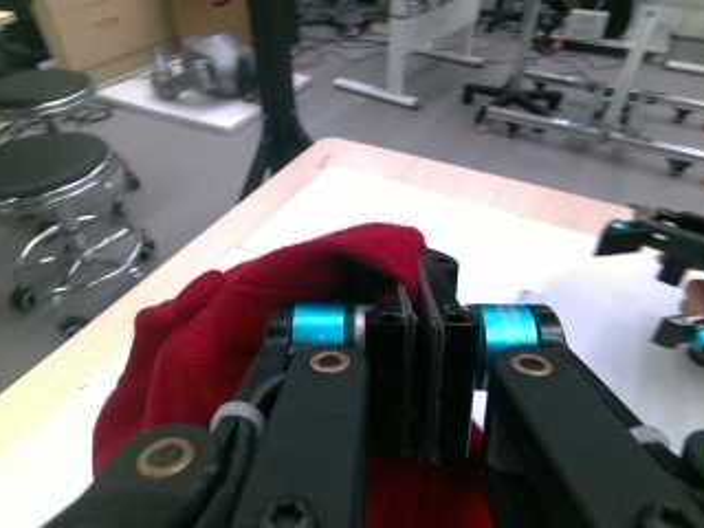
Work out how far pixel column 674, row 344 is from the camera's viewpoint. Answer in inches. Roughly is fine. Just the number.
12
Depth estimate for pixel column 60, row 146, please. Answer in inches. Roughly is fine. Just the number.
46
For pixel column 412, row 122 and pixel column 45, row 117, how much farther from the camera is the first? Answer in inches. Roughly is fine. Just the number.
33
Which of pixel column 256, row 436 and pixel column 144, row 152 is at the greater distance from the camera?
pixel column 144, row 152
